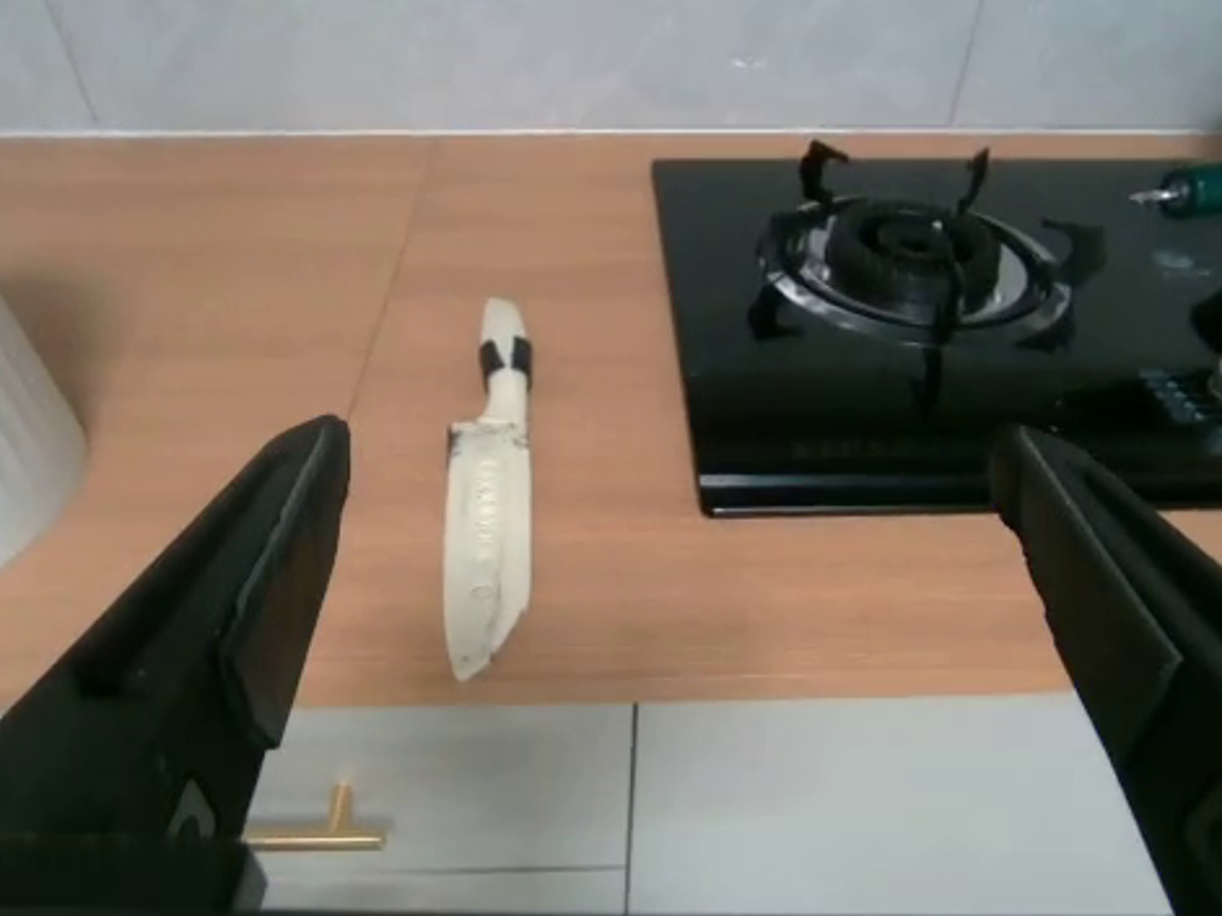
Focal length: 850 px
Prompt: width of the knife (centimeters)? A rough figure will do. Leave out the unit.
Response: 4

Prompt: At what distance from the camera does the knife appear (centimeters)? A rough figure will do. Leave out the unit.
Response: 42

